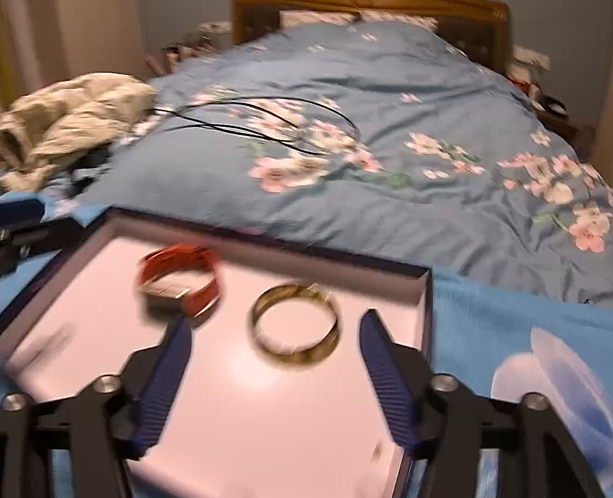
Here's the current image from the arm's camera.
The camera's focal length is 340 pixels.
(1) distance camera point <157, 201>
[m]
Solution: 0.47 m
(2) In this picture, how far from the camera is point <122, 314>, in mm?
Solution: 230 mm
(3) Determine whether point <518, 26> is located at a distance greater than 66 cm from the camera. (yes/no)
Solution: yes
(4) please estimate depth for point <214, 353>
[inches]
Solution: 8 in
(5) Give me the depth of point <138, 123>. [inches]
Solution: 33 in
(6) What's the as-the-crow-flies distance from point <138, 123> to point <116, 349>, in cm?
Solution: 83 cm
